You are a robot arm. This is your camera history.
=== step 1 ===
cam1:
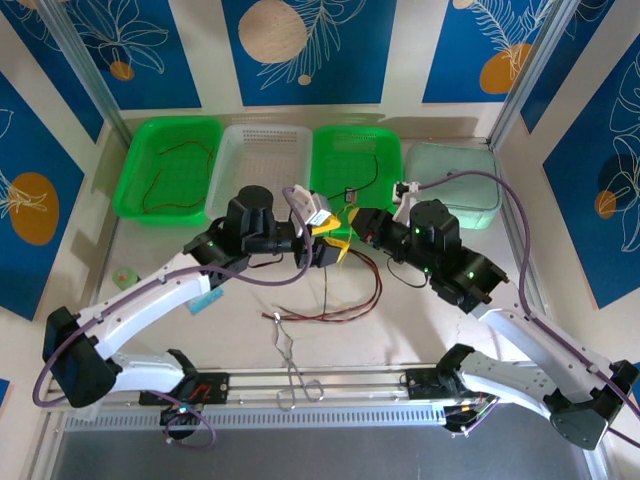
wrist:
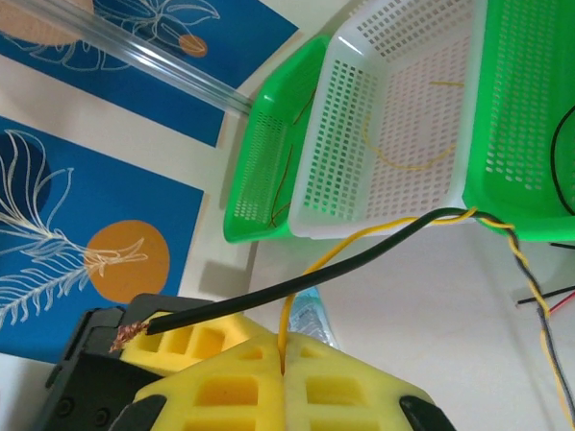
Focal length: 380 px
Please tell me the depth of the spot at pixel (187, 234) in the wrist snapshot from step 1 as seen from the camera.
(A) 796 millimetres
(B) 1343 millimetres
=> A
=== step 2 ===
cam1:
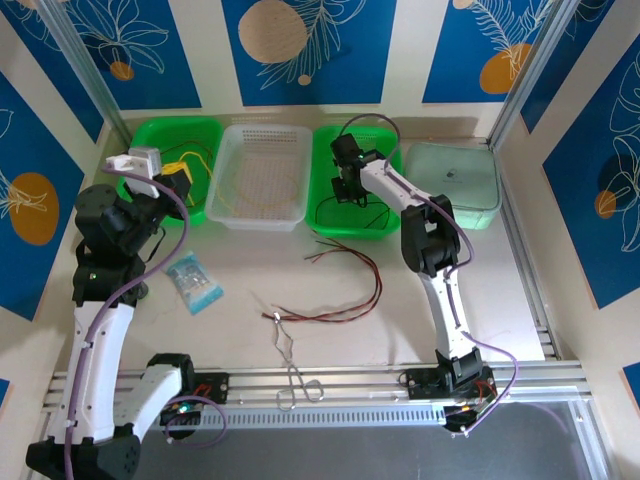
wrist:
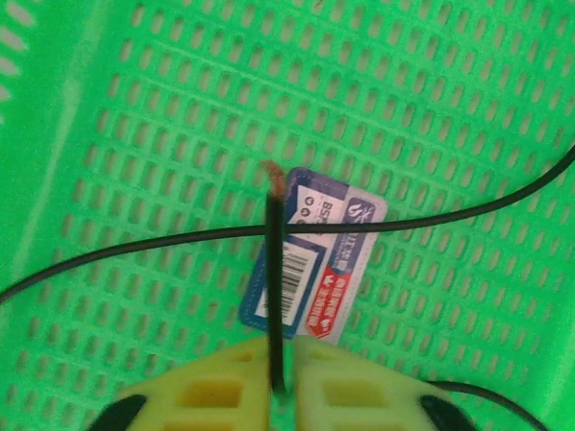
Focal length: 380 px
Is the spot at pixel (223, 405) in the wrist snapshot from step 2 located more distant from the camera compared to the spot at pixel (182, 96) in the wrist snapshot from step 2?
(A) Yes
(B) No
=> B
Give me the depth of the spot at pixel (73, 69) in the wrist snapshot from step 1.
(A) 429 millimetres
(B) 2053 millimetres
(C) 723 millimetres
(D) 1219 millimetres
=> C
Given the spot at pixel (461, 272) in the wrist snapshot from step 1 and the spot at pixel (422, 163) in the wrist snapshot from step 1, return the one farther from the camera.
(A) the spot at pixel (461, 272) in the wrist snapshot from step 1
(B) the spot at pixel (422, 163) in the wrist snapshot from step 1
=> B
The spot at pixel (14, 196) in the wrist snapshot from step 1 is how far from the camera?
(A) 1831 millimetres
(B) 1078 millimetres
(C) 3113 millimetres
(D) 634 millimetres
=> D
